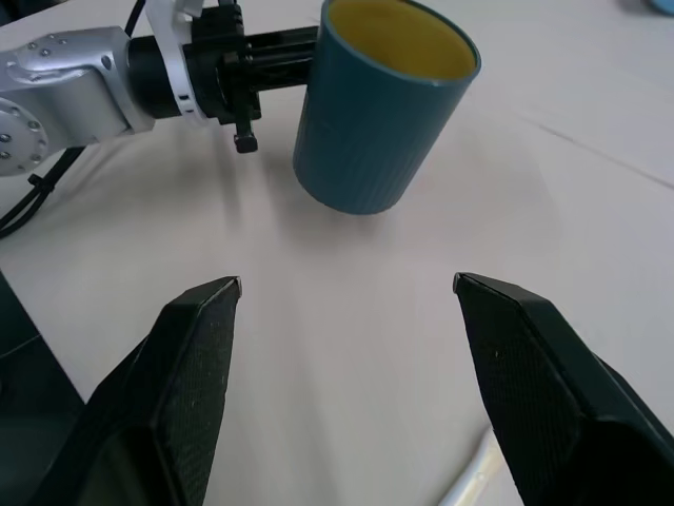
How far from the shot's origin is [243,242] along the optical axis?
0.293 meters

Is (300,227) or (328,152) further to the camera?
(300,227)

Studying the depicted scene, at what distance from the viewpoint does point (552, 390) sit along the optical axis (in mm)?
62

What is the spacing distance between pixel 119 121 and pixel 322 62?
0.129 m

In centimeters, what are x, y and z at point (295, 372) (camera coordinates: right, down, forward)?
(-2.1, 7.1, 24.4)

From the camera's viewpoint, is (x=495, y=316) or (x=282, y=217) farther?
(x=282, y=217)

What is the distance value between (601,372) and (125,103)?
9.85 inches

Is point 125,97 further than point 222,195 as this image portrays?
No

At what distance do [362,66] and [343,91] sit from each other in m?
0.016

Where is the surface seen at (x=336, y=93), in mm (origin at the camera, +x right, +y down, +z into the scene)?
(2, -74, 193)

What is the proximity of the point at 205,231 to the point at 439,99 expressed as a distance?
0.604ft

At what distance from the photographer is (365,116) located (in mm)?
193

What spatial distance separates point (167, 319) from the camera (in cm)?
7.4

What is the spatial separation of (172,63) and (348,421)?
212mm

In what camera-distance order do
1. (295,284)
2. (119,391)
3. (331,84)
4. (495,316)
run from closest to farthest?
(119,391) < (495,316) < (331,84) < (295,284)

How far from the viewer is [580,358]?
0.063m

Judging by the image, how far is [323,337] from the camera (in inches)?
10.06

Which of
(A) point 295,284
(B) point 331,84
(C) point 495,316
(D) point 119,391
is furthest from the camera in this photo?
(A) point 295,284

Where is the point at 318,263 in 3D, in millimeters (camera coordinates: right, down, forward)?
(-9, 7, 285)

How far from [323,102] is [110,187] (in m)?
0.204

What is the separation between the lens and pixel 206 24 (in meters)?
0.222

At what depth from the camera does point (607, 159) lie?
1.107ft

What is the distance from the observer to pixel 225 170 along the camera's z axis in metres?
0.325
